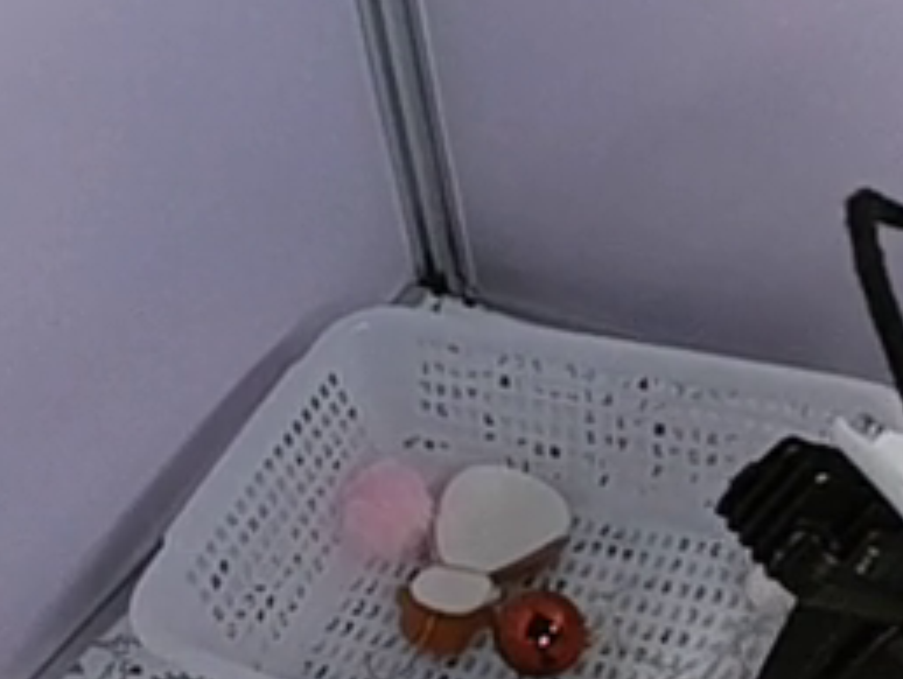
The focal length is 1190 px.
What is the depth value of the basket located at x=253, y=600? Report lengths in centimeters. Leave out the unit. 59.6
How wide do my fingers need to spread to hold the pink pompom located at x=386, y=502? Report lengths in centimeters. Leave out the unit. 5.0
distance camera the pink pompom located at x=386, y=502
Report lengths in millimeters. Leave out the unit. 653
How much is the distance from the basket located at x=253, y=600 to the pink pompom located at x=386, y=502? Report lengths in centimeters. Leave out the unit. 9.7
